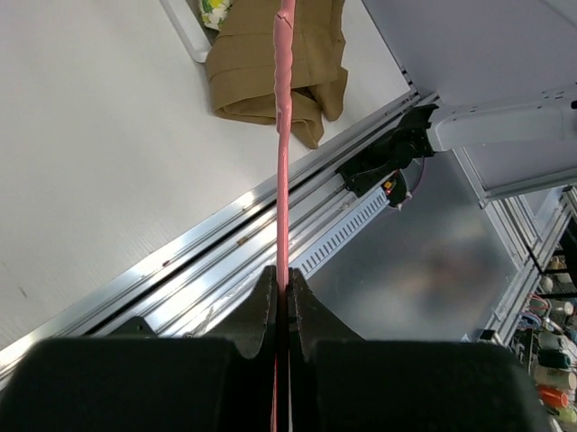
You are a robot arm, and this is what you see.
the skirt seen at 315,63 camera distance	54.3 cm
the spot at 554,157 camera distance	74.9 cm
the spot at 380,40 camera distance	76.6 cm
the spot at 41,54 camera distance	42.7 cm
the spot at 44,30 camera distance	43.4 cm
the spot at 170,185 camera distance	48.7 cm
